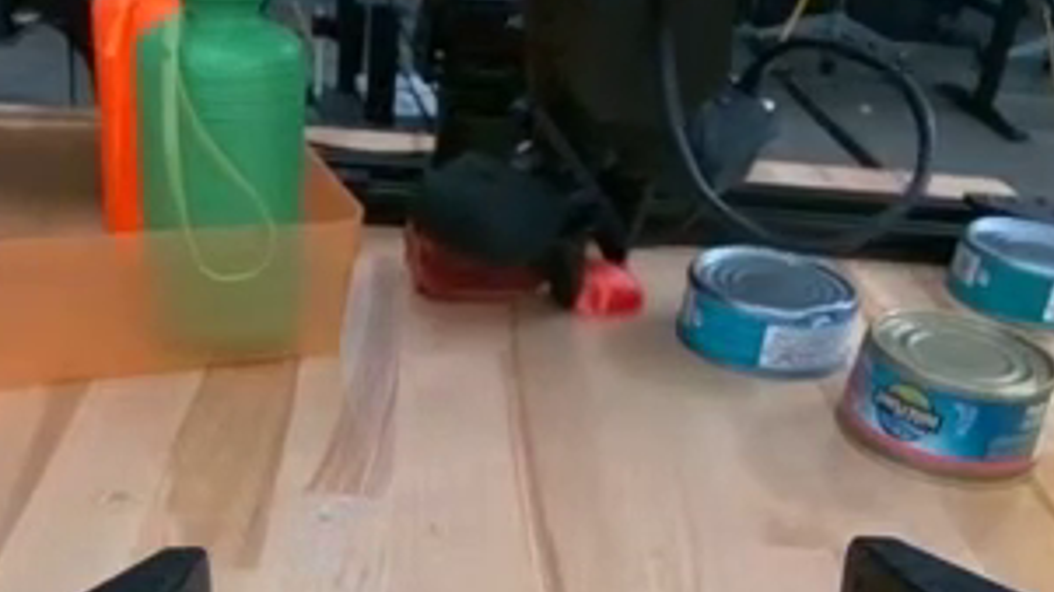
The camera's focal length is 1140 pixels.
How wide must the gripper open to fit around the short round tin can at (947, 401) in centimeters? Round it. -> About 8 centimeters
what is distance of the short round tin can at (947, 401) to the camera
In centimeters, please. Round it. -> About 46 centimeters
